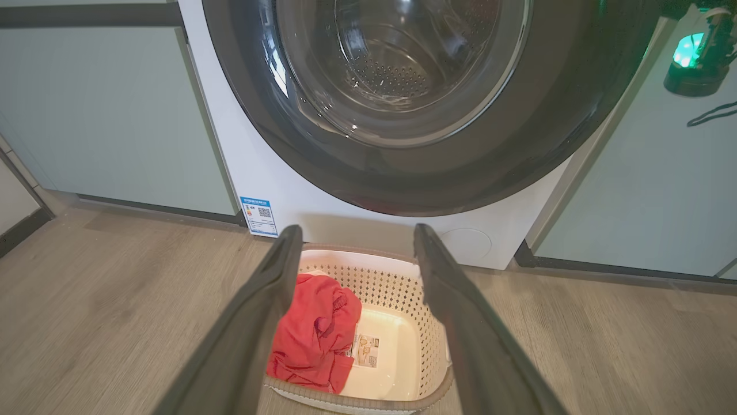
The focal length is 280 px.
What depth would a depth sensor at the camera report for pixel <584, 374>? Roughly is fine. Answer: approximately 49 cm
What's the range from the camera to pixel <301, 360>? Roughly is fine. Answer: approximately 38 cm
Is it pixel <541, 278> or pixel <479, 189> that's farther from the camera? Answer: pixel <541, 278>
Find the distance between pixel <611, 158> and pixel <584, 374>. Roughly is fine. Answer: approximately 38 cm
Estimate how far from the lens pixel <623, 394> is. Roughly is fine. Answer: approximately 46 cm
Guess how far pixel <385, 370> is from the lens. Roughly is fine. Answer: approximately 48 cm
